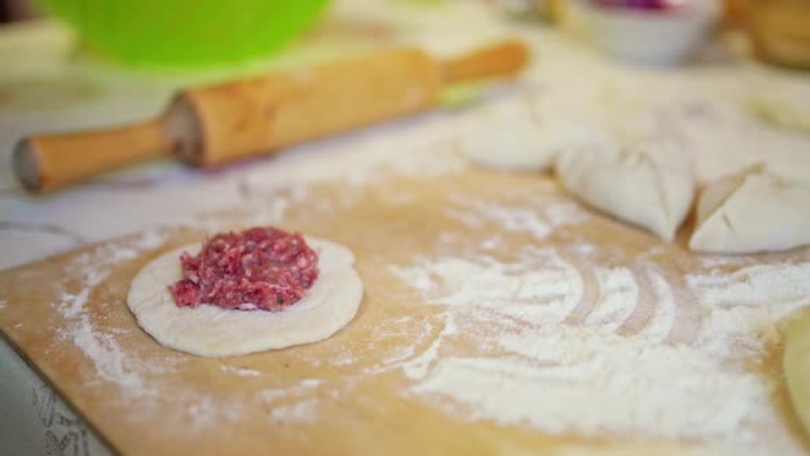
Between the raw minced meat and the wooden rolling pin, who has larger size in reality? the wooden rolling pin
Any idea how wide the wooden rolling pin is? 4.9 cm
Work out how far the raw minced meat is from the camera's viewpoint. 63.4 cm
